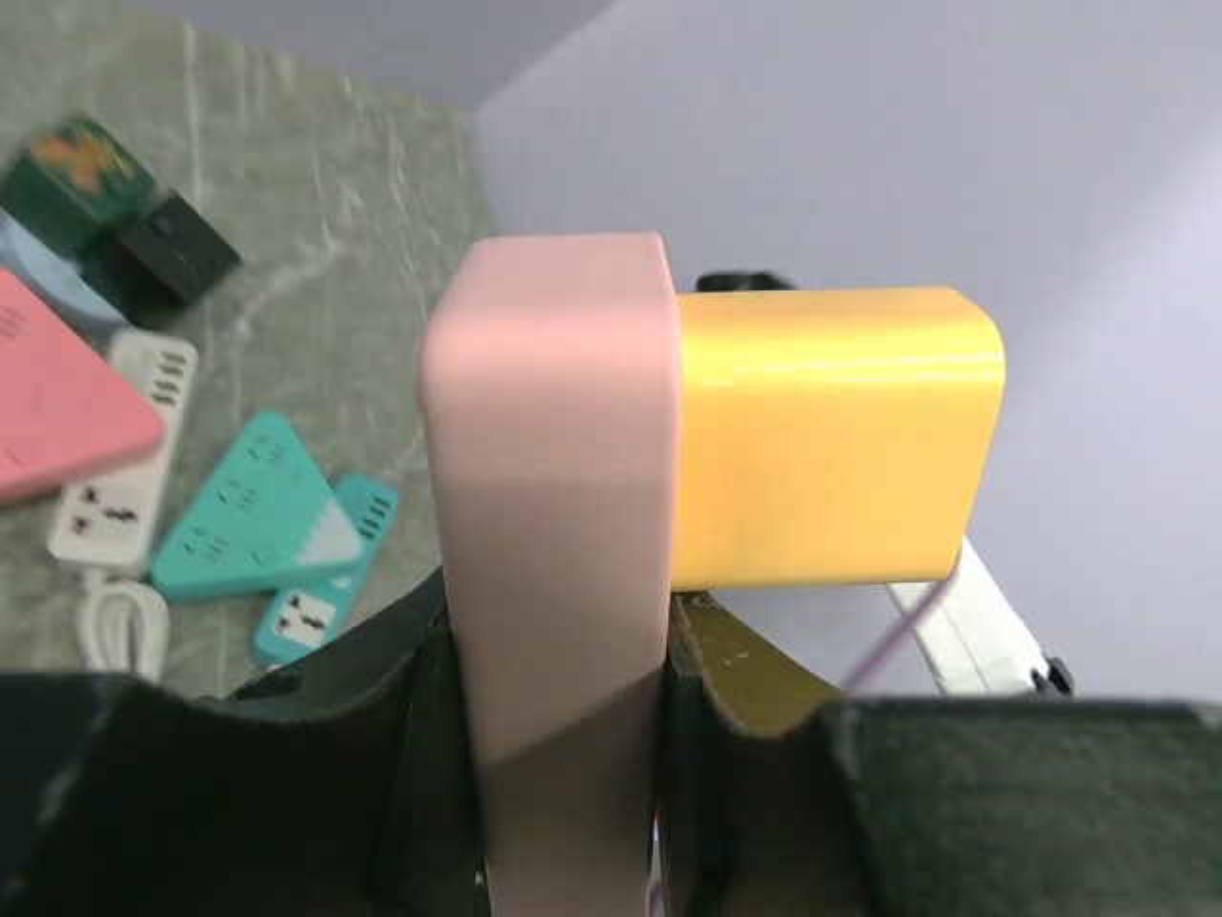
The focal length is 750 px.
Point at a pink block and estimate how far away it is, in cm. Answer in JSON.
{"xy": [548, 371], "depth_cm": 7.3}
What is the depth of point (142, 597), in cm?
44.6
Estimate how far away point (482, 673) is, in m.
0.081
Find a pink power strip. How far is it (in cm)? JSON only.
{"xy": [73, 419], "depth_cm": 42.0}
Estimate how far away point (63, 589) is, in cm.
44.6
